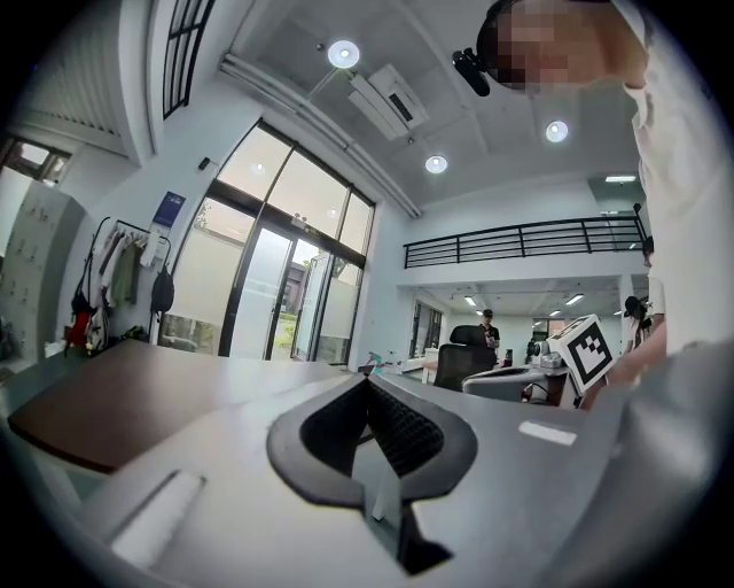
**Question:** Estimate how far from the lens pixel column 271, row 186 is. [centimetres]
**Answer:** about 251.4 centimetres

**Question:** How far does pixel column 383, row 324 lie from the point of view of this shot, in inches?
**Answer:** about 168.3 inches

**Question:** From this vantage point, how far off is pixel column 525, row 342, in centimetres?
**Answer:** about 493.2 centimetres

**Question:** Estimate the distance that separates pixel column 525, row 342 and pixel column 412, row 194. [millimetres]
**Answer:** about 6547 millimetres

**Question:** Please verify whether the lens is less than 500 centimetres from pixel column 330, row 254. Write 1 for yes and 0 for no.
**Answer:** 1

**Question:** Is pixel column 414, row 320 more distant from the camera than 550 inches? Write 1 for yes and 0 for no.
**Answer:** 0

